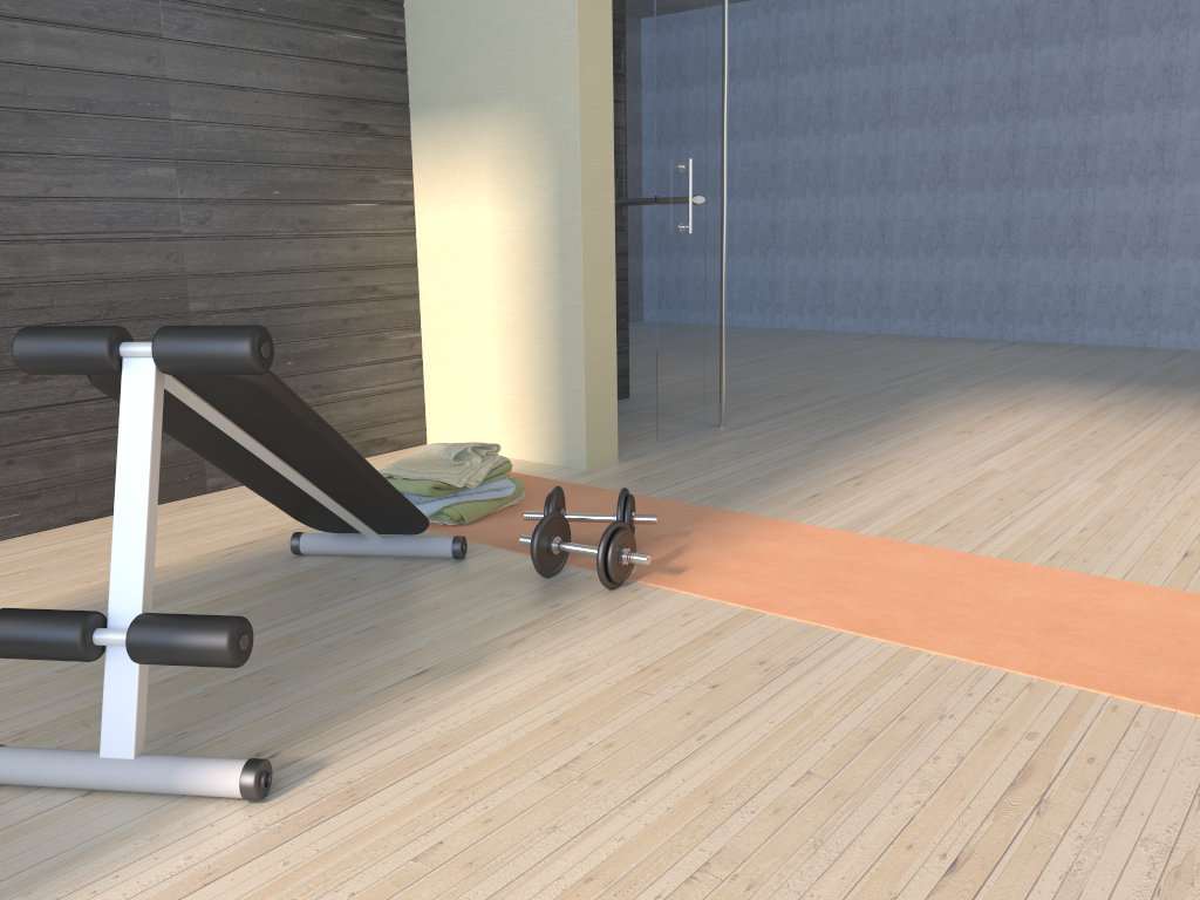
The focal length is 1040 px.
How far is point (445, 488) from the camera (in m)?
3.361
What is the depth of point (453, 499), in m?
3.364
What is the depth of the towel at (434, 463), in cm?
339.2
